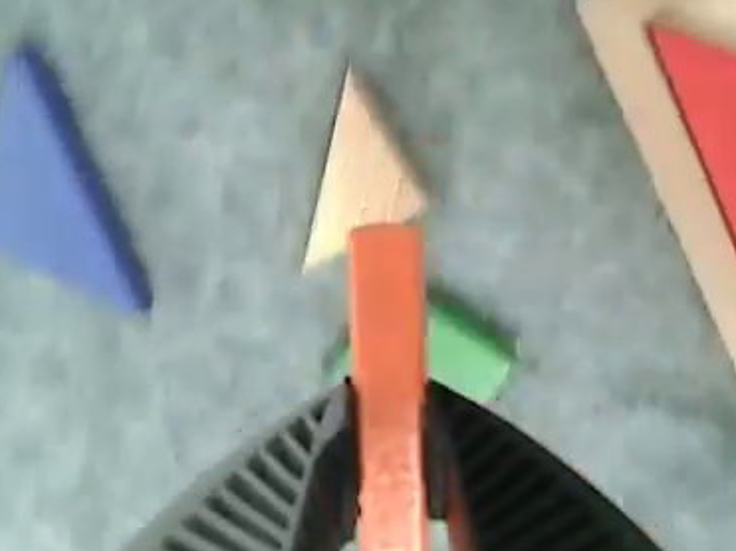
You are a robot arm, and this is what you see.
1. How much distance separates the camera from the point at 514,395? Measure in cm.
approximately 22.0 cm
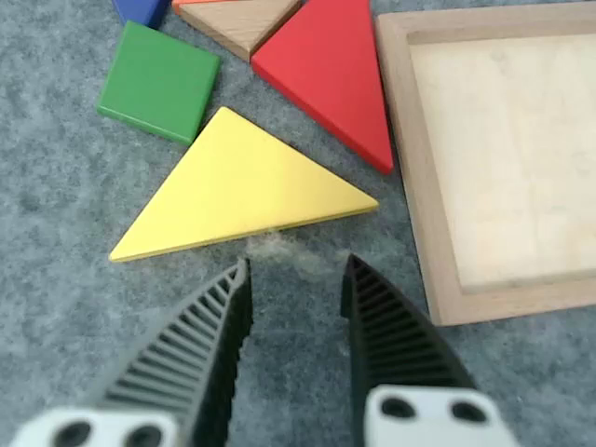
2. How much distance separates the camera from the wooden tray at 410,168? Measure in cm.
approximately 16.0 cm
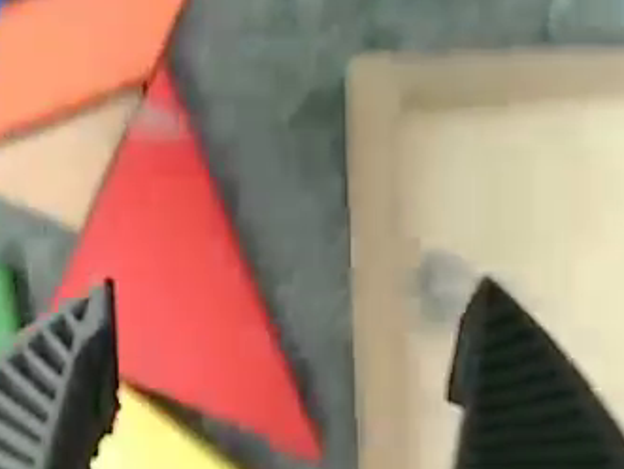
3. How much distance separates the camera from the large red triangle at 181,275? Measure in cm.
approximately 19.0 cm
